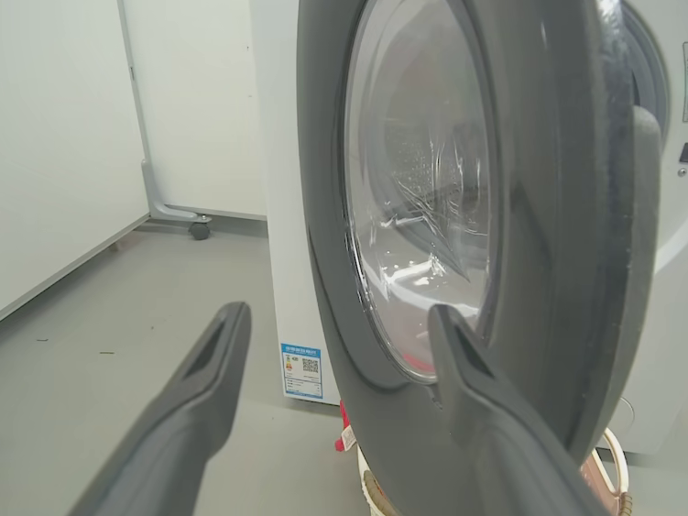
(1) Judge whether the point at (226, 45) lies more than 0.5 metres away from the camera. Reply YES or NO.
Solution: YES
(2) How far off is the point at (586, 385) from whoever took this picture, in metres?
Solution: 0.130 metres
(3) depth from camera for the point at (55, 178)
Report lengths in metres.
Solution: 1.039 metres
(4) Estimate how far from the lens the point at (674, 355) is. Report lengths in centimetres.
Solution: 56.5 centimetres
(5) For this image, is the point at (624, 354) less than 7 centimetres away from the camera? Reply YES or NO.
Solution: NO
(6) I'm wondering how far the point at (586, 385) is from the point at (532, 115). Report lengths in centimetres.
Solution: 8.1 centimetres
